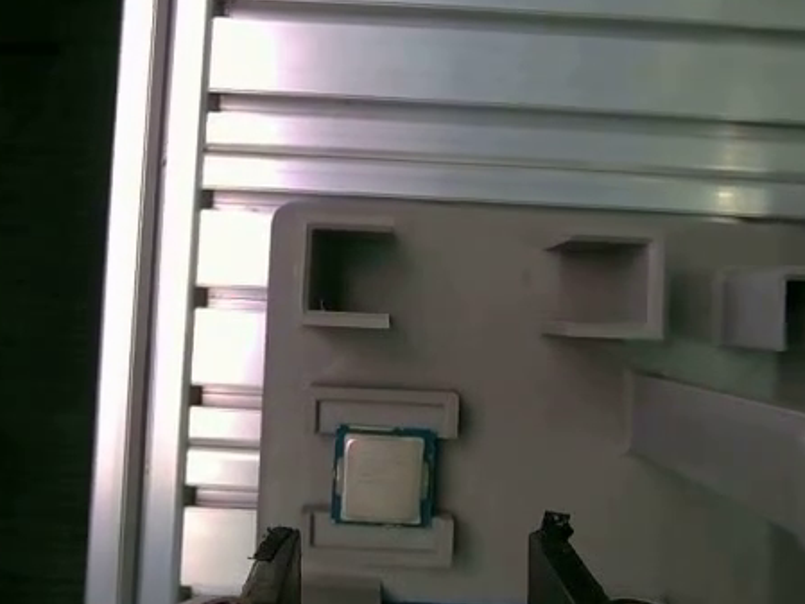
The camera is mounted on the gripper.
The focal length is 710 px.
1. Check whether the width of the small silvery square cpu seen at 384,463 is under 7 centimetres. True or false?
True.
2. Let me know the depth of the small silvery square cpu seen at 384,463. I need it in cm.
26.4 centimetres.
